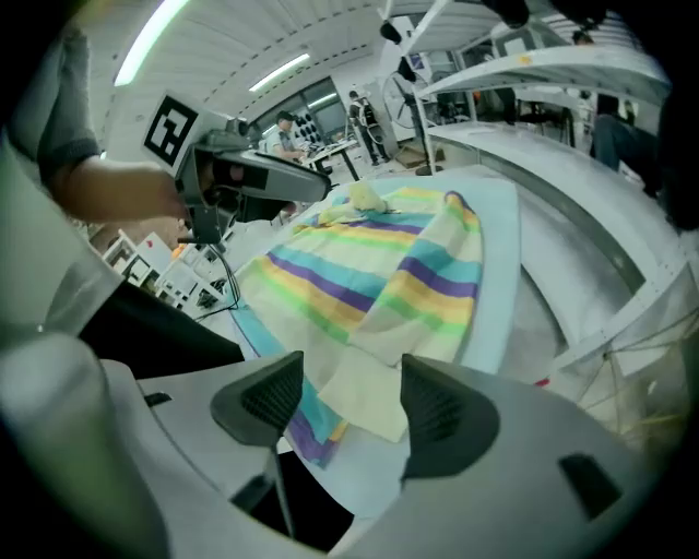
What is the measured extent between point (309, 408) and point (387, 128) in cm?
482.0

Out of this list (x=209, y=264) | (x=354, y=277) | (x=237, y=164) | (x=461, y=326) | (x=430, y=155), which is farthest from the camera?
(x=209, y=264)

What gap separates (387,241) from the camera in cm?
28.8

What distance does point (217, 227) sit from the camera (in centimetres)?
14.7

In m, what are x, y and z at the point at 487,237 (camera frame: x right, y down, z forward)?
(0.210, -0.061, 0.210)

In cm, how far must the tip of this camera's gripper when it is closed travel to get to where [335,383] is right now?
8.1

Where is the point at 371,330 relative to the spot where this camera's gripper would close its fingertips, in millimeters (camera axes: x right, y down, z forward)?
(29, 4, 65)

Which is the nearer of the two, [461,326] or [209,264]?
[461,326]

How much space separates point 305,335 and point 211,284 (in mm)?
2591

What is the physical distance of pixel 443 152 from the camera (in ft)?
6.92

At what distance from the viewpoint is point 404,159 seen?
254.9cm

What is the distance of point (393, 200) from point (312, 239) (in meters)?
0.22

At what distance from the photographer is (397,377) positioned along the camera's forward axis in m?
0.14

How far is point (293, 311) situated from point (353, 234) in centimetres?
20.0

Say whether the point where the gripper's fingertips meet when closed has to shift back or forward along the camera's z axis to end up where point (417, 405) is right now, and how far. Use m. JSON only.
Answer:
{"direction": "back", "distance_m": 0.038}

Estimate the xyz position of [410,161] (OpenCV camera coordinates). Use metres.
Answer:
(1.001, -1.970, 2.395)

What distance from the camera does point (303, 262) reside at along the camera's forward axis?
34.1cm

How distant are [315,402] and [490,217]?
1.243 ft

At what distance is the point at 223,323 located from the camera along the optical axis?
59.28 inches

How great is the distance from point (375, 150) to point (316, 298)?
4.14 meters

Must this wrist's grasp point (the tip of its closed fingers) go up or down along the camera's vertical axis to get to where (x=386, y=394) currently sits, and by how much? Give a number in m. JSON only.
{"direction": "down", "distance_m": 0.061}

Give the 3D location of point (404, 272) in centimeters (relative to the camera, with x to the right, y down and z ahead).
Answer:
(6.5, -0.5, 19.4)

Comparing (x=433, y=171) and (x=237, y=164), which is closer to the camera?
(x=237, y=164)

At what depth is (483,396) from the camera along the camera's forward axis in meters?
0.04

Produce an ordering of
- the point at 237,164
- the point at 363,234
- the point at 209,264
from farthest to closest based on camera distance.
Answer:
the point at 209,264, the point at 363,234, the point at 237,164

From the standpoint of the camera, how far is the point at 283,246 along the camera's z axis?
0.44 metres

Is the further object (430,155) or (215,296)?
(215,296)
